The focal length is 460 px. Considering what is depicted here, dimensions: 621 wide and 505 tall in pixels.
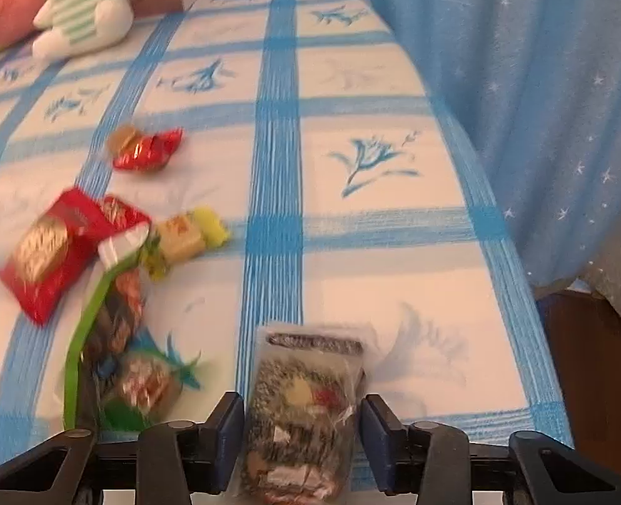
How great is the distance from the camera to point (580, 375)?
961 mm

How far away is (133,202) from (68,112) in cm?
14.7

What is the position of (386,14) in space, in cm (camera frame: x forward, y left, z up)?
(62.9, -11.3, 35.7)

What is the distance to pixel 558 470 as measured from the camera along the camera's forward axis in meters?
0.072

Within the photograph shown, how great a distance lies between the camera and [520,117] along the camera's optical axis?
0.699 m

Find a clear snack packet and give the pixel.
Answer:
(304,412)

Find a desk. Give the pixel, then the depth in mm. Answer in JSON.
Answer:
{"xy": [367, 173], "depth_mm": 262}

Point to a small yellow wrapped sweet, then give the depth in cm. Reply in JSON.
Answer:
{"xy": [192, 236], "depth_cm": 22.5}

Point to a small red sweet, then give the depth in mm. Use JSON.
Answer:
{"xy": [148, 151], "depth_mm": 264}

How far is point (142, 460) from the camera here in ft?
0.253

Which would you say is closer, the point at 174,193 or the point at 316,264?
the point at 316,264

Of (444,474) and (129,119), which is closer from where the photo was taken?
(444,474)

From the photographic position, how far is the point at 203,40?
397mm

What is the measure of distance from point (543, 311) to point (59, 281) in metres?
1.125

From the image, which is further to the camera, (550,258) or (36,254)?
(550,258)

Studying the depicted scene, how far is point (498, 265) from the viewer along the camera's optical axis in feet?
0.705

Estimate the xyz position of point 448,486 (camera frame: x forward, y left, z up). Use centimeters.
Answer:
(6.9, -2.3, -3.9)

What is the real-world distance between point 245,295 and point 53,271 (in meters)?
0.097

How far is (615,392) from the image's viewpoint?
0.925 metres

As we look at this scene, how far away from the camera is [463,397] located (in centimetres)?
17.3

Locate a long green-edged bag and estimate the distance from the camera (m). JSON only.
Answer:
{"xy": [111, 336], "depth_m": 0.178}

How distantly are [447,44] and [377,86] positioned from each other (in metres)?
0.408
